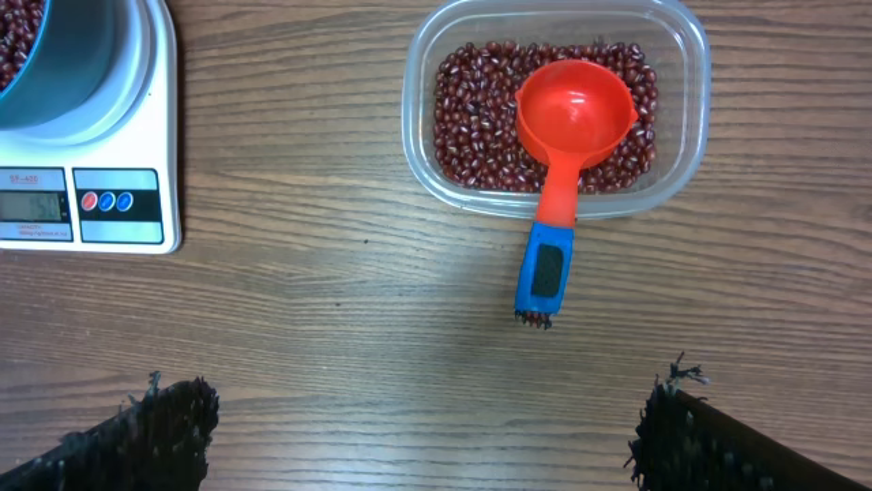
Q1. How far forward until the jaws are level with the scale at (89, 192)?
Options: 390 mm | 234 mm | 650 mm
A1. 234 mm

Q2. Looking at the image, how far left or right of the fingertips is the blue handle?
Options: left 51 mm | right 51 mm
A2. right 51 mm

Q3. Tell me whether the orange-red scoop is above or below the gripper axis in the wrist view, and how far.
Options: down 31 mm | up 31 mm
A3. up 31 mm

Q4. Relative to my fingertips, how far to the side is the orange-red scoop?
Options: left 87 mm | right 87 mm
A4. right 87 mm

Q5. Estimate the left/right move needed to align the gripper with the scale.
Options: left 253 mm | right 253 mm
A5. left 253 mm

